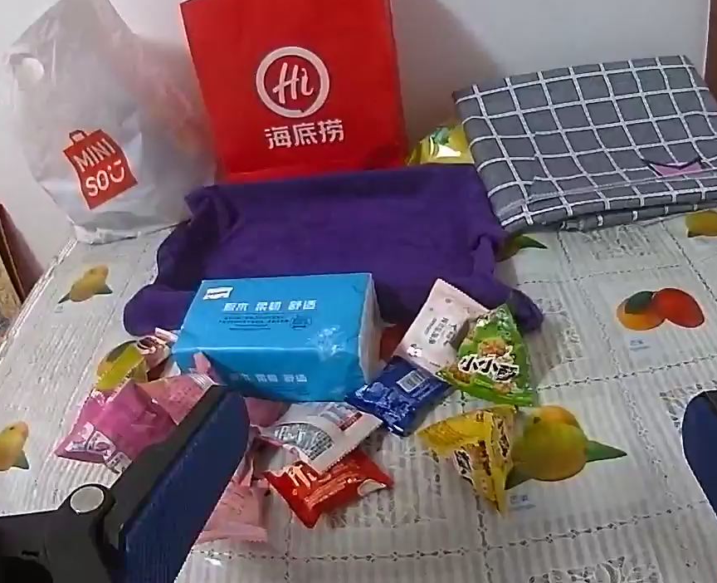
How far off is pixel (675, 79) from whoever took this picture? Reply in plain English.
Pixel (675, 79) sits 0.534m from the camera.
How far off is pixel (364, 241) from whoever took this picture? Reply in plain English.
Pixel (364, 241) sits 0.538m from the camera.
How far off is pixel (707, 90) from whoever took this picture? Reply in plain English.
Pixel (707, 90) sits 0.525m from the camera.
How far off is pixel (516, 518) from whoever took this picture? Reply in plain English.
Pixel (516, 518) sits 0.287m from the camera.
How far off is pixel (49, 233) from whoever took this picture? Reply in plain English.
Pixel (49, 233) sits 0.851m from the camera.
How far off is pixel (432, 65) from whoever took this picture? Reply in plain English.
Pixel (432, 65) sits 0.628m from the camera.
